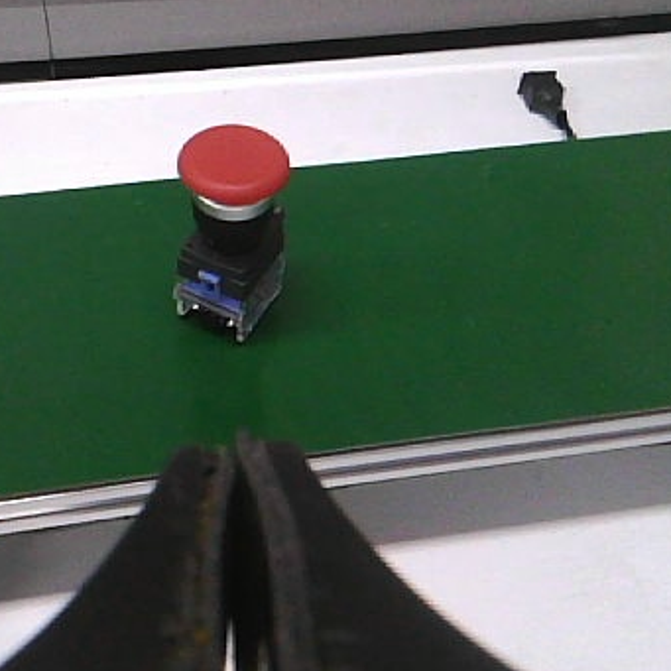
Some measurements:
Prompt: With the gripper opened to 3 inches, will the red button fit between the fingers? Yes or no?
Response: yes

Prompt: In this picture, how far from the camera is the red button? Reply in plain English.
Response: Looking through the camera, the red button is about 12.2 inches away.

